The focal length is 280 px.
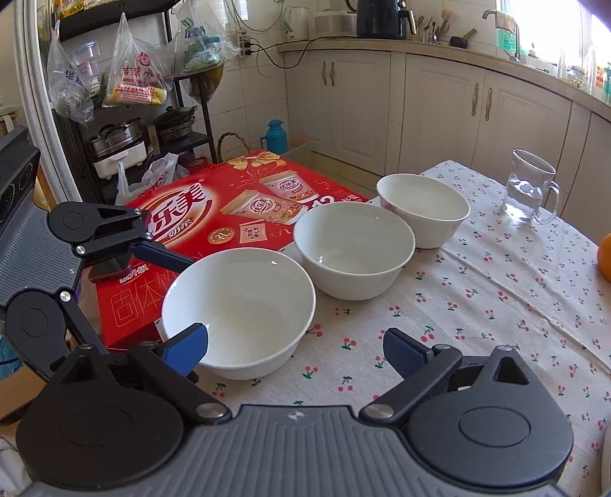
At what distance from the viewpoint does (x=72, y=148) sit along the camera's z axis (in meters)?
0.93

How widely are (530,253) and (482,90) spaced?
93.1cm

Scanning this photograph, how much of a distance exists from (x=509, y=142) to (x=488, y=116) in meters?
0.14

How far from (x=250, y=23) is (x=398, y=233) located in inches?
66.80

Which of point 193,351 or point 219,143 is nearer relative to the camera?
point 193,351

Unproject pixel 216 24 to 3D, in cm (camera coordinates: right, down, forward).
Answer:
(-31.2, -93.9, 79.7)

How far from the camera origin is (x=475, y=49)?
3.213 feet

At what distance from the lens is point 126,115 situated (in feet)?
3.59

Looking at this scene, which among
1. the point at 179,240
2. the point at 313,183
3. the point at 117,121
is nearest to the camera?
the point at 179,240

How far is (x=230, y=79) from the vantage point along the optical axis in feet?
4.52

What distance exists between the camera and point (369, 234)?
0.934 ft

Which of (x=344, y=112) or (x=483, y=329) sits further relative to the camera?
(x=344, y=112)

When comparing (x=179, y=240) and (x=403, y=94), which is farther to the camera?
(x=403, y=94)

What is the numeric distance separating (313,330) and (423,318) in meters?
0.10

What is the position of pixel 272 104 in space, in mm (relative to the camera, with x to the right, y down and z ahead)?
(-151, -1022, 1641)

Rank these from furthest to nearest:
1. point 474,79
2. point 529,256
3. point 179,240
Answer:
point 474,79
point 179,240
point 529,256

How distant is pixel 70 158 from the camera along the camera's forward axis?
92.4 cm

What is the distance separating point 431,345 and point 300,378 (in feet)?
0.38

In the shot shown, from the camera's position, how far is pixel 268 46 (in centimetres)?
135.5

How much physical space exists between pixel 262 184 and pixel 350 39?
1.16m

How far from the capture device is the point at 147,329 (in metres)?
0.28

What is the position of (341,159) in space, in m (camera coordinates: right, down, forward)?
(0.277, -0.624, 1.635)

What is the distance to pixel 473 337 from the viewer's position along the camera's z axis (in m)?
0.22
